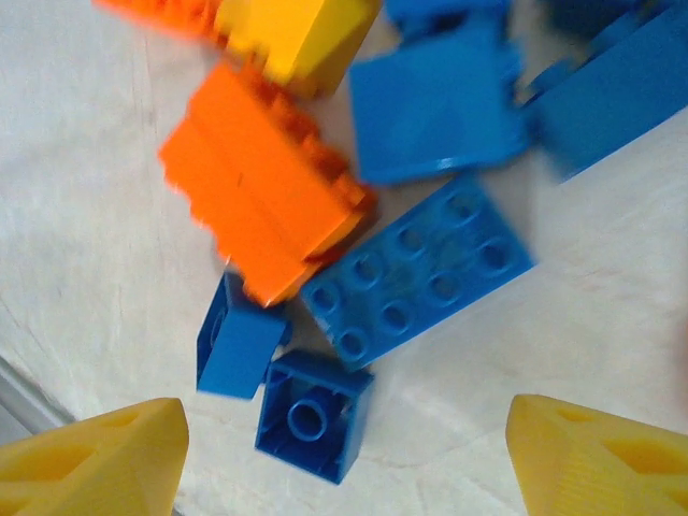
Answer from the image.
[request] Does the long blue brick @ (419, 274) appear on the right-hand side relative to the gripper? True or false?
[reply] true
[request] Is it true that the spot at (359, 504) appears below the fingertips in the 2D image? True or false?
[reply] true
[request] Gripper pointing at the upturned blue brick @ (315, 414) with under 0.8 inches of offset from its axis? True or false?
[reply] false
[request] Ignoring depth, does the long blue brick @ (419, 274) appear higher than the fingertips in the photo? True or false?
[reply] true
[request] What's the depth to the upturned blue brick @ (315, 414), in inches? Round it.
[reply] 6 inches
